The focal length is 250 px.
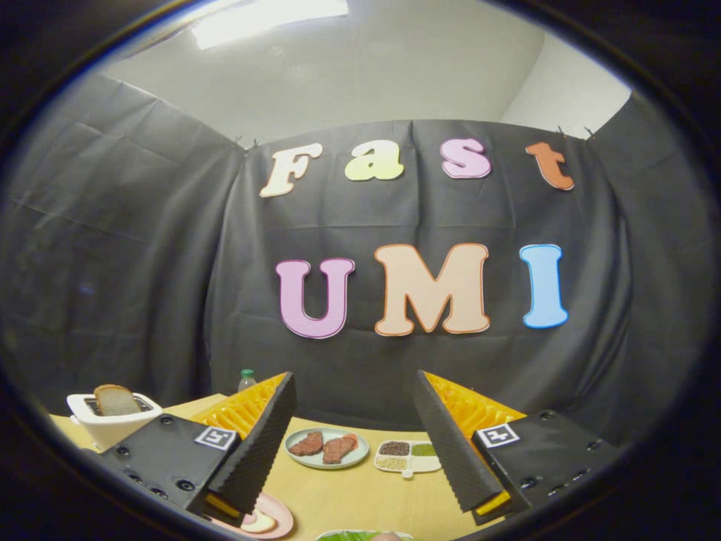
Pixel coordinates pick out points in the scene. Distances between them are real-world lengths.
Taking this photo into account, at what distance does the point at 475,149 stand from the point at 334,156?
1.719 feet

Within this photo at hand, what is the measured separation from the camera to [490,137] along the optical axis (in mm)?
691

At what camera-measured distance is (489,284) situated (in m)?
0.63

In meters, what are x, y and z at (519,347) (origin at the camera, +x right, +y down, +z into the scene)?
(0.457, 0.248, 0.567)

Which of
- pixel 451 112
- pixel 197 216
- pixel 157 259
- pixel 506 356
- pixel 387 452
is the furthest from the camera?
pixel 451 112

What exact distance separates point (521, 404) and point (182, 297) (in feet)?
4.07

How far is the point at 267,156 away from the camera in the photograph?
965 millimetres

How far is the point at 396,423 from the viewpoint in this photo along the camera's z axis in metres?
0.64

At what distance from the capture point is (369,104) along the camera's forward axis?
113.9 centimetres

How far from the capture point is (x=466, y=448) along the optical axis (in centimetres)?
5.7

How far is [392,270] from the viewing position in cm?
72.2

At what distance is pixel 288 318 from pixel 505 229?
2.531 feet

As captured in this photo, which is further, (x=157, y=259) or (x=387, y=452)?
(x=157, y=259)

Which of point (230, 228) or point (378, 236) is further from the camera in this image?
point (230, 228)

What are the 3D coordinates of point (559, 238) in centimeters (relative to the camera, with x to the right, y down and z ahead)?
(62.0, -12.3, 57.8)

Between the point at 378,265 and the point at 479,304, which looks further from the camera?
the point at 378,265

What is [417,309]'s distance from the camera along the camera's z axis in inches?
26.83

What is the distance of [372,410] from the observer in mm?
668

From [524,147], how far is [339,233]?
788mm

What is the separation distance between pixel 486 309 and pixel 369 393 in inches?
18.08

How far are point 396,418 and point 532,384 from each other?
1.458 ft

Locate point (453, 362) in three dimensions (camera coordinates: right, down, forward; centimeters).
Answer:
(26.6, 29.9, 62.2)

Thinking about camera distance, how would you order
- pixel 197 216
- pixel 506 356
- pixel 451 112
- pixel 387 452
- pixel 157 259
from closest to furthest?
pixel 387 452
pixel 506 356
pixel 157 259
pixel 197 216
pixel 451 112
